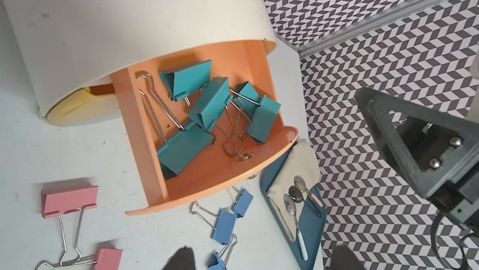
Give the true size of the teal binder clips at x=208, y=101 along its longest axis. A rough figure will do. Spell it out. fifty-six millimetres
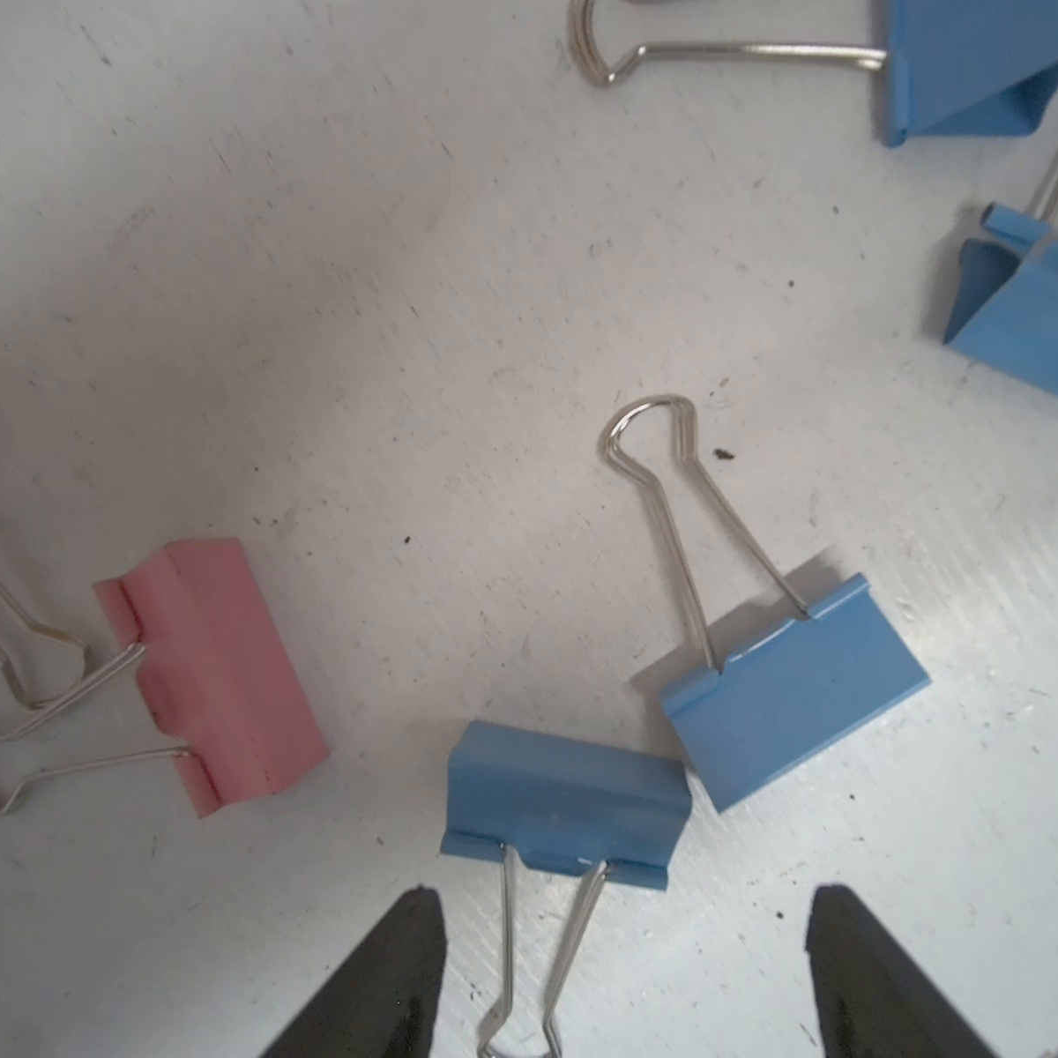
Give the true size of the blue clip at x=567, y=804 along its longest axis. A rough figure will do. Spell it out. fifty millimetres
